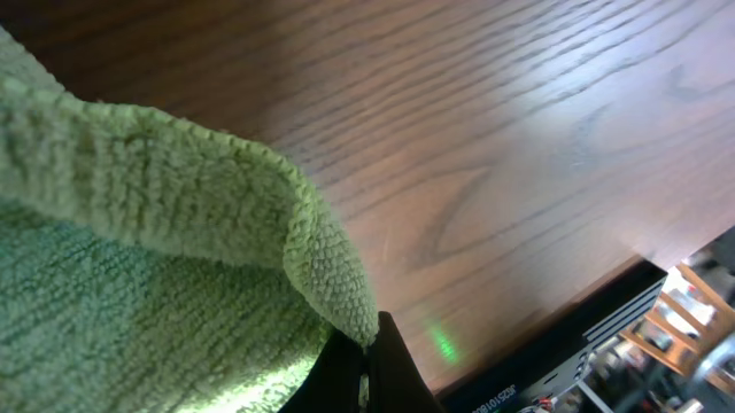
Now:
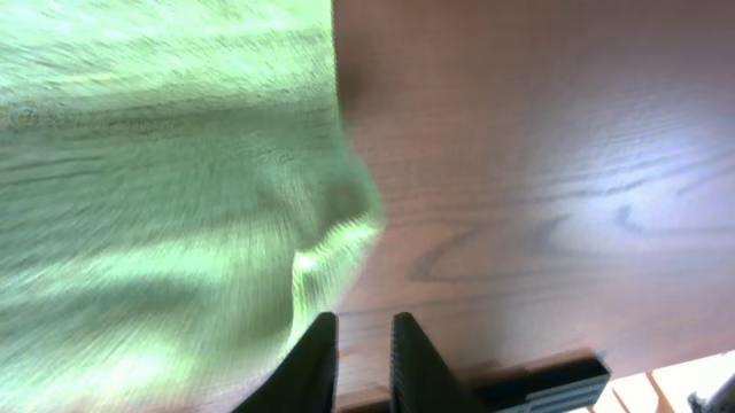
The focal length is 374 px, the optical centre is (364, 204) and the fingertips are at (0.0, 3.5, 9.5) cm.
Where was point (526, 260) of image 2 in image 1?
[561, 184]
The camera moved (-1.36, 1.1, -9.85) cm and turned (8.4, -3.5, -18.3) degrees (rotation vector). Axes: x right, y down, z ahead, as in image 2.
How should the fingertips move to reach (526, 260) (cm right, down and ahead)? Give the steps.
In image 1: (561, 184)
Lens distortion: small
Without the rotation = (561, 184) rotated by (-8.4, 3.5, 18.3) degrees = (581, 308)
Parallax in x = 581 − 526 = 55 px
Pixels from centre = 581 − 364 = 217 px
Depth = (focal length × move right − pixels from centre × move ahead) / parallax = (374 × (-1.36) − 217 × (-9.85)) / 55 = (-508.64 − (-2137.45)) / 55 = 1628.81 / 55 = 29.6 cm
Right of the camera = (x − centre x) × depth / focal length = (526 − 364) × 29.6 / 374 = 12.8 cm
Down from the camera = (y − centre y) × depth / focal length = (260 − 204) × 29.6 / 374 = 4.4 cm
Offset = (right, down, depth) − fingertips = (12.8, 4.4, 29.6) − (0.0, 3.5, 9.5) = (12.8, 0.9, 20.1) cm
Between the fingers? no
